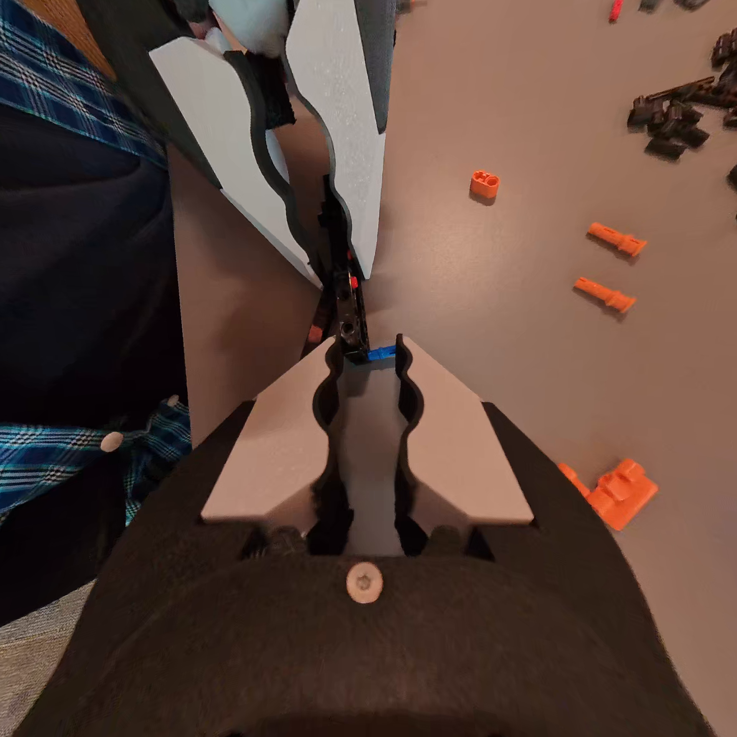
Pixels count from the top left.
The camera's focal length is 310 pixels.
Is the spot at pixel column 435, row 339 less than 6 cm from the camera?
no

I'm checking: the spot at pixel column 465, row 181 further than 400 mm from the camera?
no

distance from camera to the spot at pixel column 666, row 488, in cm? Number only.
12.3

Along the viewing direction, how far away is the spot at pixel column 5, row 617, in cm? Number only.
15.1

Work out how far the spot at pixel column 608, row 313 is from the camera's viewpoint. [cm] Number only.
14.4

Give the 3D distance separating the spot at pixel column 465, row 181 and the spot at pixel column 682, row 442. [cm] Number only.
16.3

